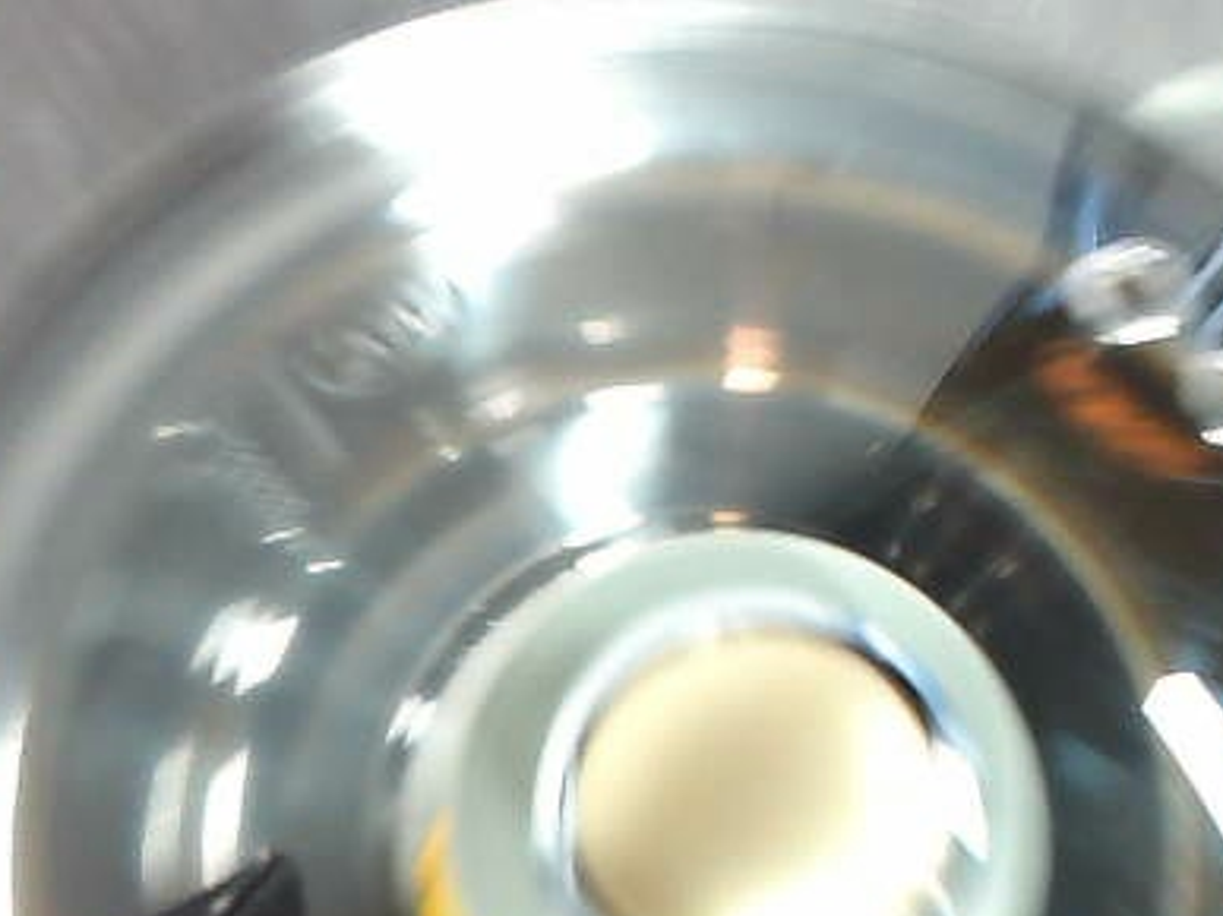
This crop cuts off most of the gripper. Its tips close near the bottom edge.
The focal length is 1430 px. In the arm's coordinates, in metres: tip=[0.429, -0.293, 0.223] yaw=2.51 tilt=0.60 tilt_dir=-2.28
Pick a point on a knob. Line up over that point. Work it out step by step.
Knob: at (737, 819)
Where the gripper would land: (779, 903)
Error right in the picture ~ -0.005 m
Error up in the picture ~ 0.008 m
Picture right, in the arm's axes = (cos(yaw), sin(yaw)) = (cos(2.51), sin(2.51)) = (-0.807, 0.590)
Picture up, in the arm's axes = (-sin(yaw), cos(yaw)) = (-0.590, -0.807)
Move = error right * picture right + error up * picture up = -0.005 * (-0.807, 0.590) + 0.008 * (-0.590, -0.807) = (-0.001, -0.009) m
New position = tip + move = (0.429, -0.293) + (-0.001, -0.009) = (0.428, -0.302) m
Distance to move = sqrt((-0.001)**2 + (-0.009)**2) = 0.009 m
Lined up already (within 0.02 m)? 0.009 < 0.02, so yes
